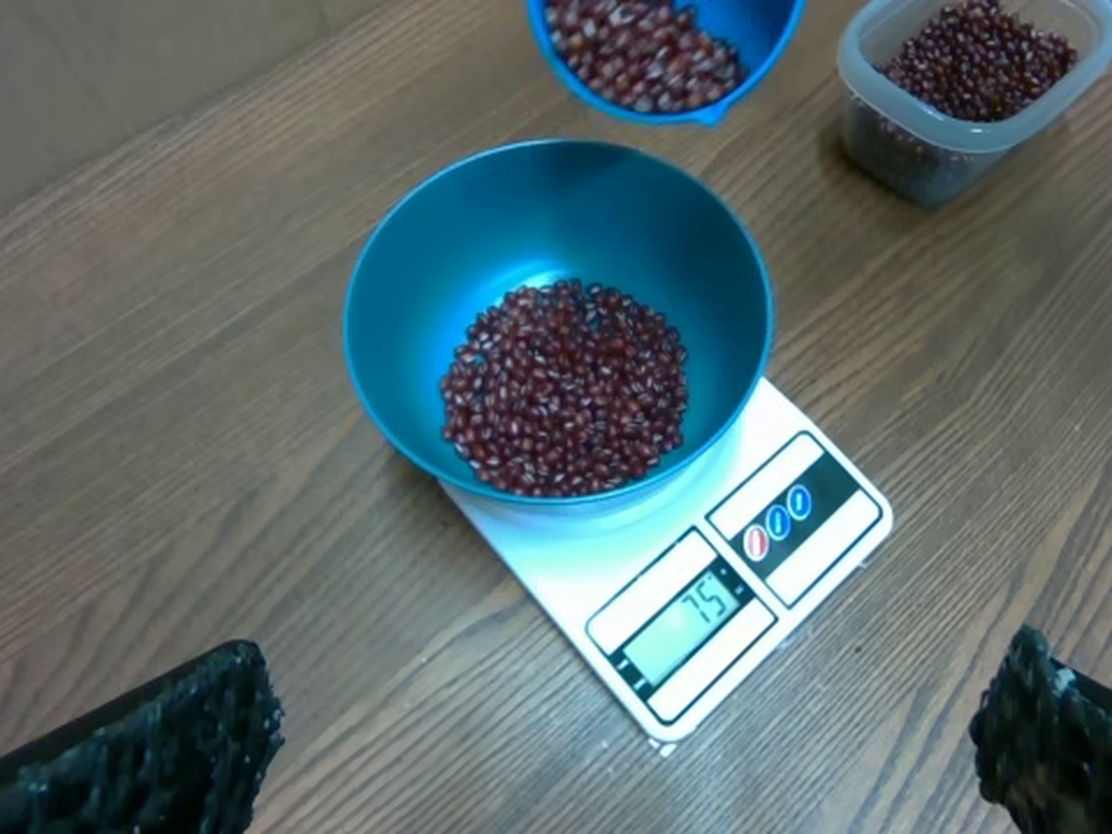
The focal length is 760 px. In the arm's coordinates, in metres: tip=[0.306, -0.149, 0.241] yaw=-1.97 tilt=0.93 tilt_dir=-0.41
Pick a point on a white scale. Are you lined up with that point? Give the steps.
White scale: pixel (677, 571)
Spot straight below the gripper: (627, 765)
Offset right in the image ≈ 0.020 m
Offset up in the image ≈ 0.078 m
Image right, in the arm's axes = (cos(yaw), sin(yaw)) = (cos(-1.97), sin(-1.97)) = (-0.389, -0.921)
Image up, in the arm's axes = (-sin(yaw), cos(yaw)) = (0.921, -0.389)
Move = offset right · image right + offset up · image up = 0.020 · (-0.389, -0.921) + 0.078 · (0.921, -0.389) = (0.064, -0.049) m
New position = tip + move = (0.306, -0.149) + (0.064, -0.049) = (0.370, -0.198) m
Distance to move = √(0.064² + (-0.049)²) = 0.081 m
Lined up (within 0.02 m)? 0.081 ≥ 0.02, so no
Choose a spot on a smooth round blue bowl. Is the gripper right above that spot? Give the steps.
Smooth round blue bowl: pixel (554, 209)
Spot straight below the gripper: (627, 765)
Offset right in the image ≈ -0.040 m
Offset up in the image ≈ 0.236 m
Image right, in the arm's axes = (cos(yaw), sin(yaw)) = (cos(-1.97), sin(-1.97)) = (-0.389, -0.921)
Image up, in the arm's axes = (-sin(yaw), cos(yaw)) = (0.921, -0.389)
Move = offset right · image right + offset up · image up = -0.040 · (-0.389, -0.921) + 0.236 · (0.921, -0.389) = (0.233, -0.055) m
New position = tip + move = (0.306, -0.149) + (0.233, -0.055) = (0.539, -0.204) m
Distance to move = √(0.233² + (-0.055)²) = 0.239 m
Lined up (within 0.02 m)? 0.239 ≥ 0.02, so no
